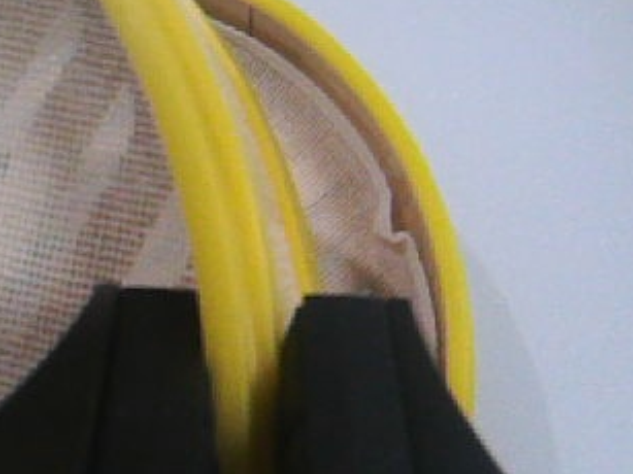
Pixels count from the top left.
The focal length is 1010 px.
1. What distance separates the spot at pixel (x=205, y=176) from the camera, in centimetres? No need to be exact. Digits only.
11
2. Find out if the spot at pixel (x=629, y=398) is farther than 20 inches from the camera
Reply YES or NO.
NO.
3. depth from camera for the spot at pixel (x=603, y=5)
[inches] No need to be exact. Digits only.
13
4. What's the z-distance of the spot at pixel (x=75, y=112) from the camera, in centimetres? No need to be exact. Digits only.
15
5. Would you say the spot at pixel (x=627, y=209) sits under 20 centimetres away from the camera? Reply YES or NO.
NO.
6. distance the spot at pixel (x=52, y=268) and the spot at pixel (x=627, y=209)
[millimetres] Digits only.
221
